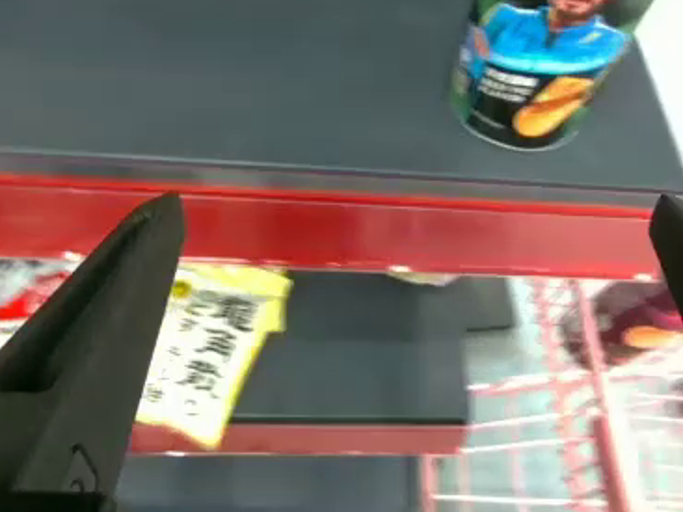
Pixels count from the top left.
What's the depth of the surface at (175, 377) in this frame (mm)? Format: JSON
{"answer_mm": 594}

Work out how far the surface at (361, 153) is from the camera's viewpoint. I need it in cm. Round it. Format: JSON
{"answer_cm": 25}

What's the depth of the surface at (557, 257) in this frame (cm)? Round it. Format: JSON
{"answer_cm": 28}

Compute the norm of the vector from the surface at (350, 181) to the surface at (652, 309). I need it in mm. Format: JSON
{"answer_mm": 334}

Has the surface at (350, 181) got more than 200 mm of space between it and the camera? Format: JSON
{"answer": true}

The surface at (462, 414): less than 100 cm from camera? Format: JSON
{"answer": true}

